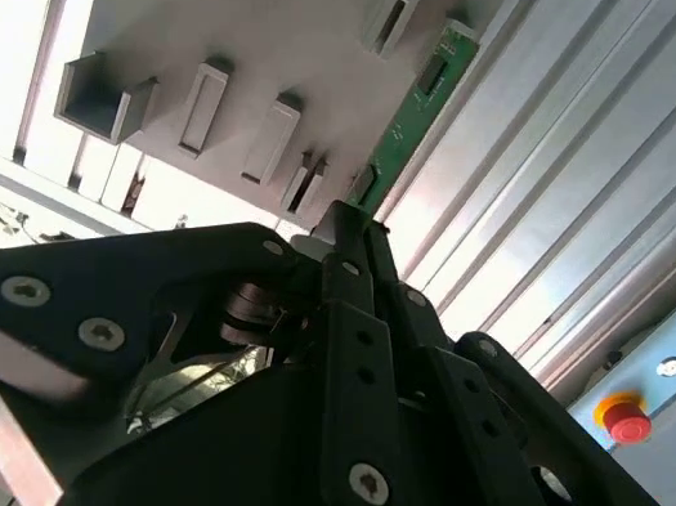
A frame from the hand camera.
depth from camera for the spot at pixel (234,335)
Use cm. 11.0cm
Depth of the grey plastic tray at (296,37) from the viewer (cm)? 29.6cm
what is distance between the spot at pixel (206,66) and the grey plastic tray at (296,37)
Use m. 0.054m
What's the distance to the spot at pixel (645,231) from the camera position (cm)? 35.5cm
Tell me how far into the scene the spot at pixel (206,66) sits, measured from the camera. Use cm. 29.3cm
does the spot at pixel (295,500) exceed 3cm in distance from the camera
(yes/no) yes
